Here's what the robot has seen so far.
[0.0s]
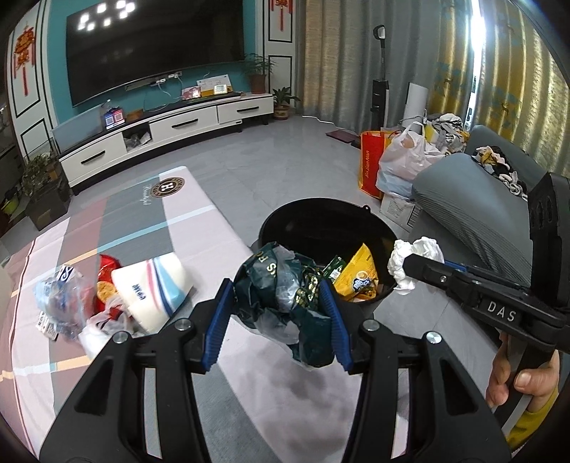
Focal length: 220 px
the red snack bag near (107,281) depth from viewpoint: 23.5 cm.
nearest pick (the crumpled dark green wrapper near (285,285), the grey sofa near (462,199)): The crumpled dark green wrapper.
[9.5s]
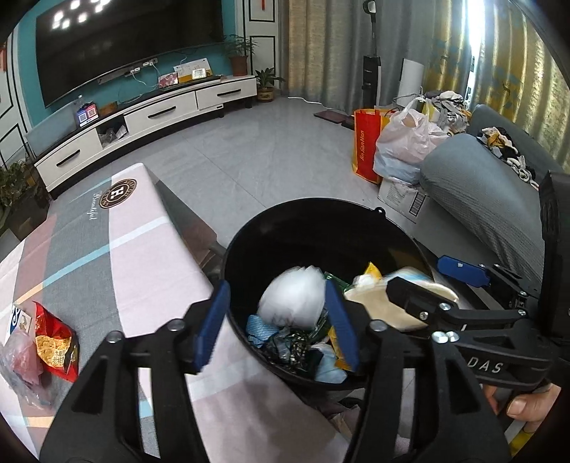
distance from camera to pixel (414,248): 22.1 cm.
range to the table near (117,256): 22.4 cm.
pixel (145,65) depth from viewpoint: 119.0 cm.
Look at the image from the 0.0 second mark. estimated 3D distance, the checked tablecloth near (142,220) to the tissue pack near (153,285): 20.2 cm.
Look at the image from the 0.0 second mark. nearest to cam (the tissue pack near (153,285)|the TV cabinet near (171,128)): The tissue pack.
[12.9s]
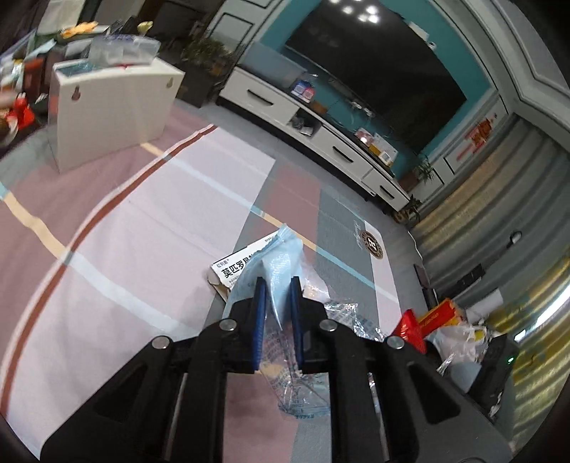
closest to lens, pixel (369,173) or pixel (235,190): Pixel (235,190).
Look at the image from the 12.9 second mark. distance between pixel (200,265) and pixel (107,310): 11.2 cm.
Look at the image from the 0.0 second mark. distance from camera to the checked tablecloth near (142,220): 36.7 cm.
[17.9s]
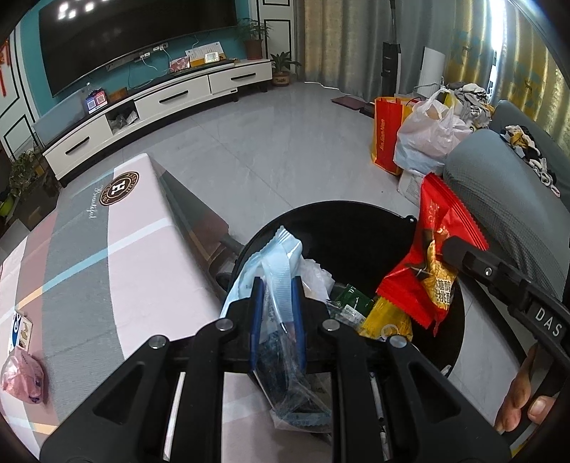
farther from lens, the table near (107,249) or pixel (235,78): Pixel (235,78).
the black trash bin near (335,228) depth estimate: 24.8 cm.
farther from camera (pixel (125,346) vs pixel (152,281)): Pixel (152,281).
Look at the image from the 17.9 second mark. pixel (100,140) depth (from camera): 113.2 cm.
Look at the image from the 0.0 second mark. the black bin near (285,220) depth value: 38.5 cm.
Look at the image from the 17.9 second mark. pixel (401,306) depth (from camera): 10.7 cm.
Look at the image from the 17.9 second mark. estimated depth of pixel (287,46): 173.6 cm.
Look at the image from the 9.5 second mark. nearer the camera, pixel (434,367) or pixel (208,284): Pixel (434,367).
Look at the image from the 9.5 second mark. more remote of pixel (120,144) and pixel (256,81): Pixel (256,81).
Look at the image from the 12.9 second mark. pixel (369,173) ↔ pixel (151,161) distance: 193.7 cm.
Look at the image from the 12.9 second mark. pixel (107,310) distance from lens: 13.7 cm.
